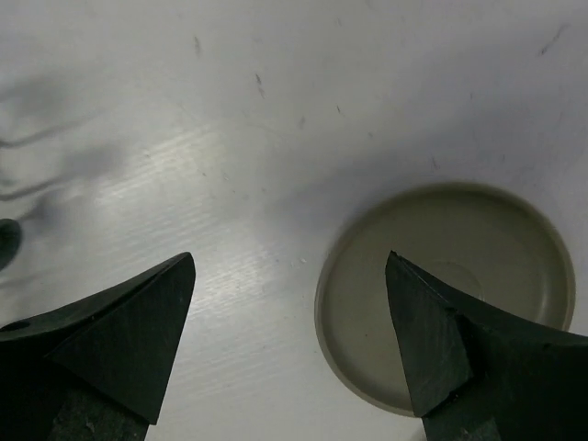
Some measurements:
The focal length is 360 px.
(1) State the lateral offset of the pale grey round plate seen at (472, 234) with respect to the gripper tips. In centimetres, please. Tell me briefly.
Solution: Maybe 9.9 cm right.
